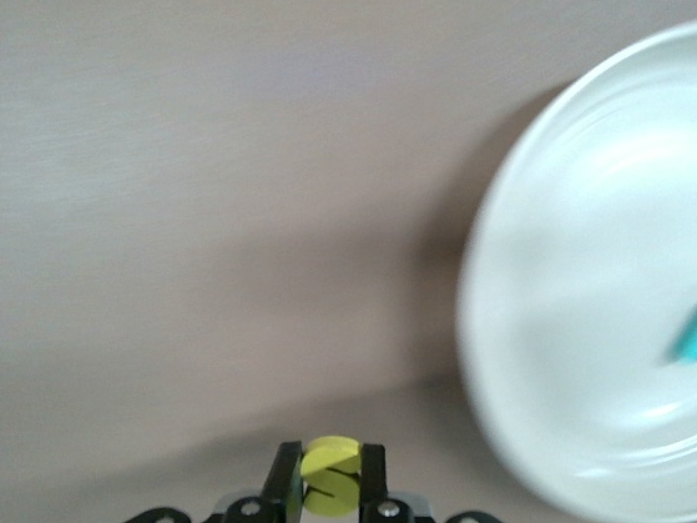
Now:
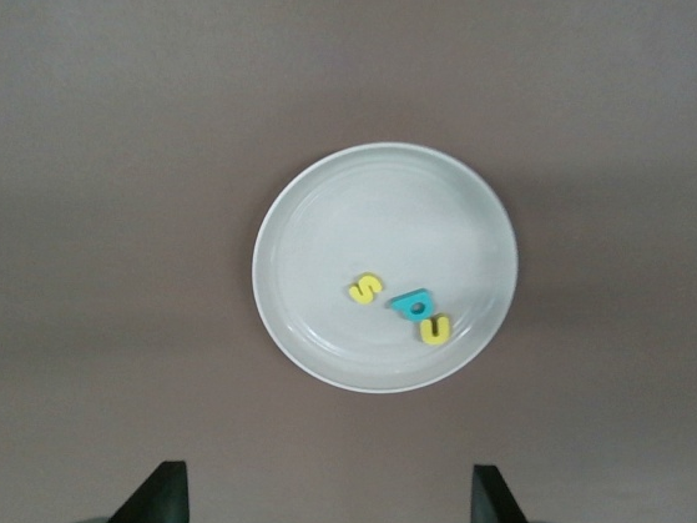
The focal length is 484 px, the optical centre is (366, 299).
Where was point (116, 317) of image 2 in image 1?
[199, 497]
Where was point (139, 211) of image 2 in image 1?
[218, 278]
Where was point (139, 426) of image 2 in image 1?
out of view
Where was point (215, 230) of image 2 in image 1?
[366, 281]
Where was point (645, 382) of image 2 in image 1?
out of view
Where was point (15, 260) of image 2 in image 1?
out of view
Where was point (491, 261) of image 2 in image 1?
out of view
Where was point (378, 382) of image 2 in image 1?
out of view
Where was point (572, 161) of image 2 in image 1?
out of view
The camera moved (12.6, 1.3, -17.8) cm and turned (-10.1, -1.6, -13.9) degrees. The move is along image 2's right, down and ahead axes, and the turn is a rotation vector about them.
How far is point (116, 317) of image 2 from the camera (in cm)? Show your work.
Same point in image 1: (199, 497)
Lens distortion: small
With the camera's turn undone = (199, 497) rotated by (10.1, 1.6, 13.9) degrees = (191, 362)
Shift in x = 191 - 116 = 75 px
Pixels from centre = 191 - 366 = -175 px
Depth = (focal length × move right - pixels from centre × move ahead) / shift = (484 × 12.6 - (-175) × (-17.8)) / 75 = (6098.4 - 3115) / 75 = 2983.4 / 75 = 39.8 cm
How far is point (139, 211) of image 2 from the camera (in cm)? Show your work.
Same point in image 1: (218, 278)
Lens distortion: small
With the camera's turn undone = (218, 278) rotated by (10.1, 1.6, 13.9) degrees = (248, 158)
Shift in x = 248 - 139 = 109 px
Pixels from centre = 248 - 366 = -118 px
Depth = (focal length × move right - pixels from centre × move ahead) / shift = (484 × 12.6 - (-118) × (-17.8)) / 109 = (6098.4 - 2100.4) / 109 = 3998 / 109 = 36.7 cm
